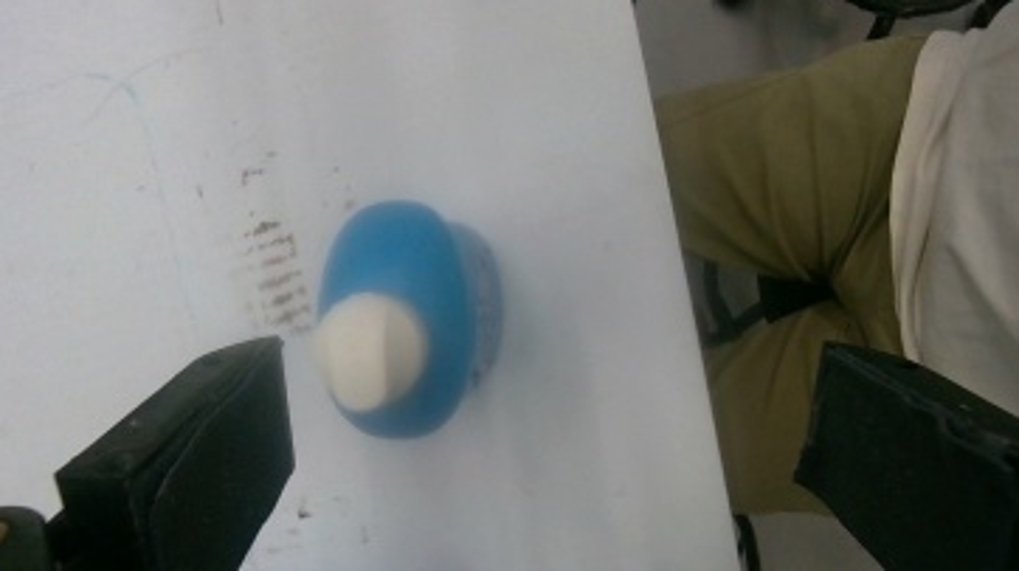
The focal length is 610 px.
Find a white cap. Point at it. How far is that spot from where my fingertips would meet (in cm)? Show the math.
Where the fingertips would meet: at (537, 364), depth ≈ 11.4 cm
White cap: at (370, 338), depth ≈ 17.1 cm
Ahead = object depth − fingertip depth = 17.1 − 11.4 = 5.7 cm
Right of the fingertips ≈ -4.2 cm
Down from the fingertips ≈ -0.3 cm
Distance = √(ahead² + right² + down²) = √(5.7² + (-4.2)² + (-0.3)²) = 7.1 cm
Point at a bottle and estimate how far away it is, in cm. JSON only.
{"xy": [406, 336], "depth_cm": 17.7}
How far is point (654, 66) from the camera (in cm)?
94.8
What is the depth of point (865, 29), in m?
0.921
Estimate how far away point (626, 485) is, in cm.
36.6
